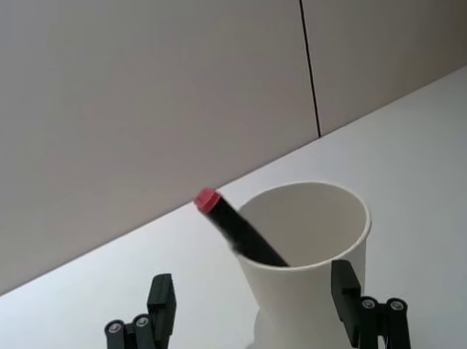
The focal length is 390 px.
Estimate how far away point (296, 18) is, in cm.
48.8
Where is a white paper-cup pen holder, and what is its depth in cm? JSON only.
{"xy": [306, 247], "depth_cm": 28.1}
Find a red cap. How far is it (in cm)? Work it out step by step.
Location: (207, 200)
Edges: (198, 208), (215, 191)
Apparent size = sqrt((215 - 198)^2 + (208 - 191)^2) = 24 px
True size: about 1.3 cm
Distance = focal length * true size / apparent size = 390 * 1.3 / 24 = 21.1 cm
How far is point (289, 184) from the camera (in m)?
0.269
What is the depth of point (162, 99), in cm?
43.0
